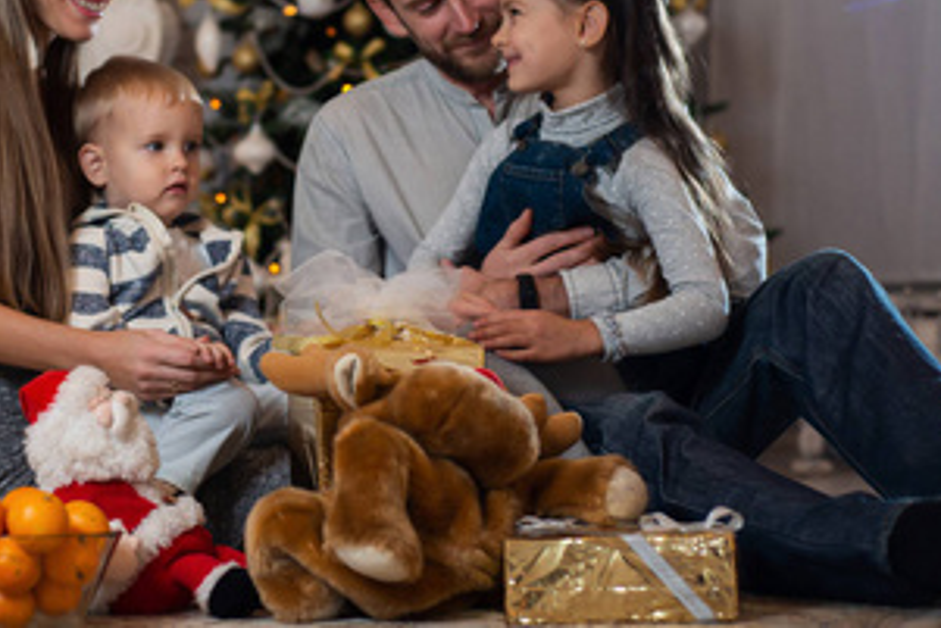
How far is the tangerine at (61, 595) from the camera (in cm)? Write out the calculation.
Opposite edges: (36, 597), (81, 597)
Physical span ≈ 4.5 cm
Apparent span = 81 - 36 = 45 px
Focal length ≈ 1700 px
Depth = focal length × physical span / apparent span = 1700 × 4.5 / 45 = 170.0 cm
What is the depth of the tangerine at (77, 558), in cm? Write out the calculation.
Opposite edges: (41, 560), (107, 559)
Physical span ≈ 6.5 cm
Apparent span = √((107 - 41)² + (560 - 559)²) = 66 px
Depth = focal length × physical span / apparent span = 1700 × 6.5 / 66 = 167.4 cm
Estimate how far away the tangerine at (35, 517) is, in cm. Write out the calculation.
Opposite edges: (35, 488), (35, 554)
Physical span ≈ 6.5 cm
Apparent span = 554 - 488 = 66 px
Depth = focal length × physical span / apparent span = 1700 × 6.5 / 66 = 167.4 cm
